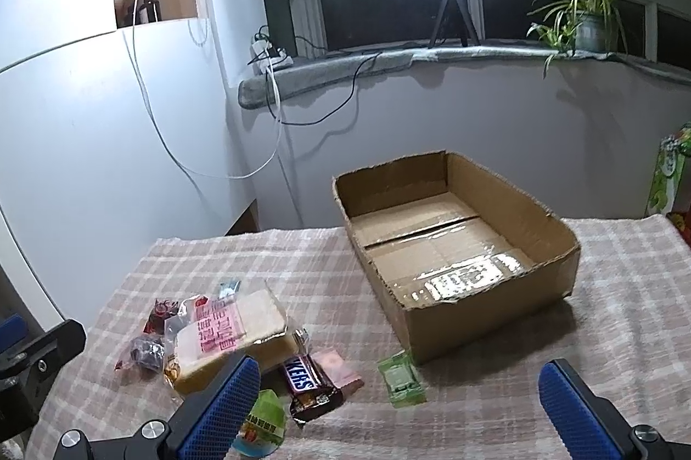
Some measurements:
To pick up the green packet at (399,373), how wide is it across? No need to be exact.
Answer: 25 millimeters
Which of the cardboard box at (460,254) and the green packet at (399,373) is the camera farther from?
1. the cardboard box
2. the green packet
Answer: 1
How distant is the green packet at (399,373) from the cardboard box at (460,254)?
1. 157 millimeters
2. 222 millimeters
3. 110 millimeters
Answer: 1
